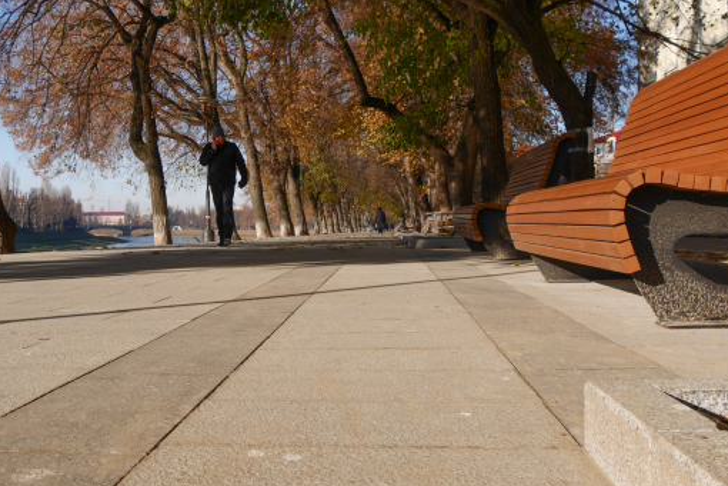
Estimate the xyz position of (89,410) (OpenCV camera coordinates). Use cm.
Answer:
(-100, 61, 254)

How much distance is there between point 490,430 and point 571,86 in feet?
30.0

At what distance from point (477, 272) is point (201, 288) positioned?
3.15m

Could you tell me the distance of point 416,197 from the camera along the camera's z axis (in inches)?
1580

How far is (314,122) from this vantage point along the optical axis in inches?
1042

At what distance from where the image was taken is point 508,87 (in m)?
25.2

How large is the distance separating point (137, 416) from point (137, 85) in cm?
1888

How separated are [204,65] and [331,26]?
21.8 ft

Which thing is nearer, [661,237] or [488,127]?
[661,237]

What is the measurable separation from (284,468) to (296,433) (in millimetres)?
303

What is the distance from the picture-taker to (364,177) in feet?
157

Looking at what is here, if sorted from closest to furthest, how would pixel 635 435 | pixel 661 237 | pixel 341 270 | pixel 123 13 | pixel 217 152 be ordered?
pixel 635 435, pixel 661 237, pixel 341 270, pixel 217 152, pixel 123 13

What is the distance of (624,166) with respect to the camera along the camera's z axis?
597cm

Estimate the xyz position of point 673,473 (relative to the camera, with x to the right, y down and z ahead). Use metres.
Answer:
(0.64, 0.48, 1.49)

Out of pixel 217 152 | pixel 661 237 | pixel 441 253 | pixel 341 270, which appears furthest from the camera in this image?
pixel 217 152

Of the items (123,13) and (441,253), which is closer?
(441,253)

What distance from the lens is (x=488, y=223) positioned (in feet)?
30.4

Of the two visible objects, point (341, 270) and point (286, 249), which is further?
point (286, 249)

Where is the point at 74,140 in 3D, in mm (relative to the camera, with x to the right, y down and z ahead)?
(-9665, -3412, 23154)

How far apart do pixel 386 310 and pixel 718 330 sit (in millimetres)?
2152

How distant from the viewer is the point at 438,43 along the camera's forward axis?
17.2m

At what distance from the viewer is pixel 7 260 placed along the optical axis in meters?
11.5

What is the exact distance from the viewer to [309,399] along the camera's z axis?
2.72 metres
